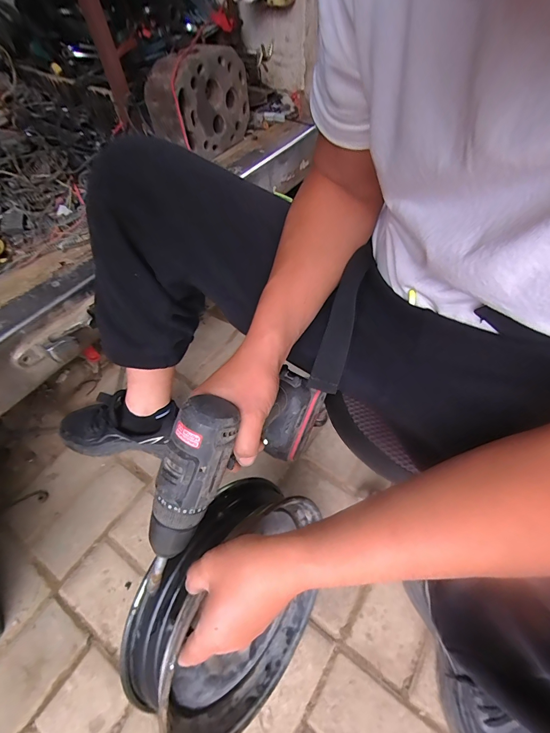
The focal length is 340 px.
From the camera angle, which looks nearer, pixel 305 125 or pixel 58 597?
pixel 58 597

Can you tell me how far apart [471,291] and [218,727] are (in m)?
0.510

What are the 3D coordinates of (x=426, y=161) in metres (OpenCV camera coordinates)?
(0.098, -0.132, 0.218)

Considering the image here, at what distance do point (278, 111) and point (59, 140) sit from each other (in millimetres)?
480

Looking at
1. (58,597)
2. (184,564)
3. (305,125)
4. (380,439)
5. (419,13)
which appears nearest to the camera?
(419,13)

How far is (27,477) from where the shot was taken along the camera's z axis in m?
0.637

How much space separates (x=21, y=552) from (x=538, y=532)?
0.721m

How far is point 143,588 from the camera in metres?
0.327

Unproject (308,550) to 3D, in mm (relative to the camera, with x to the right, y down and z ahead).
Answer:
(25, 137, 253)

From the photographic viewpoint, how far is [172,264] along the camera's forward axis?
0.424 metres

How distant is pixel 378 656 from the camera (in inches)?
18.89

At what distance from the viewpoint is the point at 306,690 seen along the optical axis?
0.460 metres

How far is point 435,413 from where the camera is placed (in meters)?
0.317

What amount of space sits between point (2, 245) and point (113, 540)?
1.683 feet

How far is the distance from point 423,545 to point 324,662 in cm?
39.2

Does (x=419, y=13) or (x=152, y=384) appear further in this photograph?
(x=152, y=384)

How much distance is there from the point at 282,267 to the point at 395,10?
0.627ft

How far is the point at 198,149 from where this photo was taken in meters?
0.661

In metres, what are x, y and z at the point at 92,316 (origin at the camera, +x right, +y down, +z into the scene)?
(-0.281, -0.077, 0.522)

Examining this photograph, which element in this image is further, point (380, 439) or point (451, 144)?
point (380, 439)

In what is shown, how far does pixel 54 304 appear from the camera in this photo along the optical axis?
48.5 cm

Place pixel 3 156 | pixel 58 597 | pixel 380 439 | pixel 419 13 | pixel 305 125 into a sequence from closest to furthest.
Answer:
pixel 419 13, pixel 380 439, pixel 58 597, pixel 3 156, pixel 305 125

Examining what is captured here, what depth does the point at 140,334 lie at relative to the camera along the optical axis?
0.470 m
